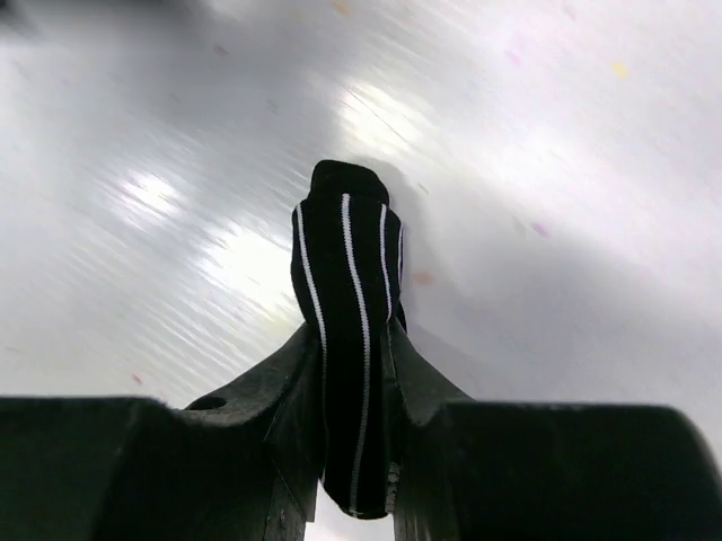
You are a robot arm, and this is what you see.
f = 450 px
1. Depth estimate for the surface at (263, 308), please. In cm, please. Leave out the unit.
16.3
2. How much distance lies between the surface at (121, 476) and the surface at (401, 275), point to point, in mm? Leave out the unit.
117
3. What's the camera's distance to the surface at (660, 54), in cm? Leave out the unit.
13.5
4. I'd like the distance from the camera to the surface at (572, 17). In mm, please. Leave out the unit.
136
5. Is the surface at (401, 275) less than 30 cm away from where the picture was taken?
yes
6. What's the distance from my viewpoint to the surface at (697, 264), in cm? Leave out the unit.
14.2
